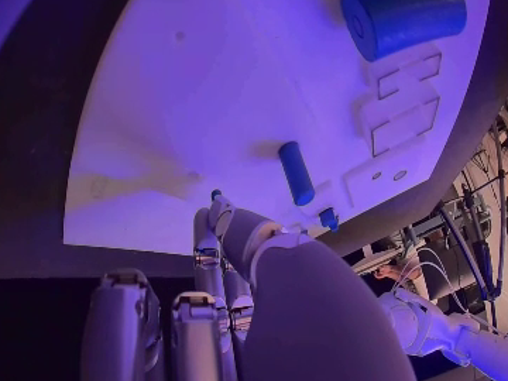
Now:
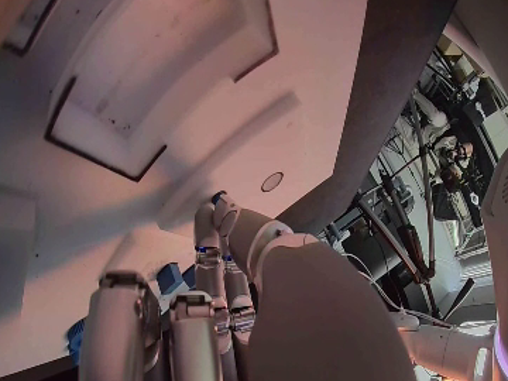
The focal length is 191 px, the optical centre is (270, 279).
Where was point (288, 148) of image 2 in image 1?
[413, 159]
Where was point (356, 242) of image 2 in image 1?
[432, 251]
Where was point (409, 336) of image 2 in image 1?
[469, 338]
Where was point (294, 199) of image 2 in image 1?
[402, 191]
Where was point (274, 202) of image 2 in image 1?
[393, 189]
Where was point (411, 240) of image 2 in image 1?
[483, 257]
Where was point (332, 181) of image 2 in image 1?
[427, 184]
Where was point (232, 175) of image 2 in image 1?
[387, 166]
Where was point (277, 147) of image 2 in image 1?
[410, 157]
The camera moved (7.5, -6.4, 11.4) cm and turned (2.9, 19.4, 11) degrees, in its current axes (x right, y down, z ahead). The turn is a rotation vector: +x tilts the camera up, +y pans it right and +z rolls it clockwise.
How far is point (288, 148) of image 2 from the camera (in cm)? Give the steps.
In image 1: (413, 159)
Lens distortion: too large to triangulate
Estimated depth ≈ 13.2 cm
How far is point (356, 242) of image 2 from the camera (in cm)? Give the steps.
In image 1: (432, 251)
Lens distortion: too large to triangulate
Estimated depth ≈ 147.1 cm
